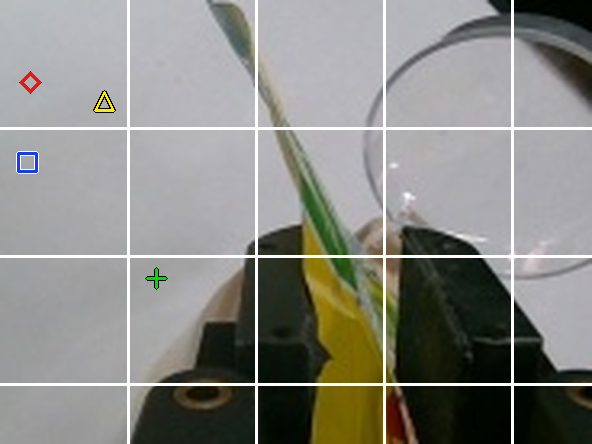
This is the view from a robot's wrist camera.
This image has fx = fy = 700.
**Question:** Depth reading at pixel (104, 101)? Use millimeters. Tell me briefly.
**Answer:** Relative to the camera, pixel (104, 101) sits at a depth of 331 mm.

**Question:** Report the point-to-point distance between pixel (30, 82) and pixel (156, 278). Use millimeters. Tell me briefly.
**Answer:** Measured point to point, pixel (30, 82) and pixel (156, 278) are 107 mm apart.

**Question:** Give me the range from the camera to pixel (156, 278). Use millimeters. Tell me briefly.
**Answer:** The camera is separated from pixel (156, 278) by 303 mm.

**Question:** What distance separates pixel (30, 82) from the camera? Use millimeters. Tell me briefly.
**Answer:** Seen from the camera, pixel (30, 82) lies at a depth of 320 mm.

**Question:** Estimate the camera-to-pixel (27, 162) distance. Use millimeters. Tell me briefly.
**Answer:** The distance from the camera to pixel (27, 162) is 302 mm.

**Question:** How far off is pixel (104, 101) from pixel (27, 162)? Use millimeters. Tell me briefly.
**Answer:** The Euclidean distance from pixel (27, 162) to pixel (104, 101) measures 50 mm.

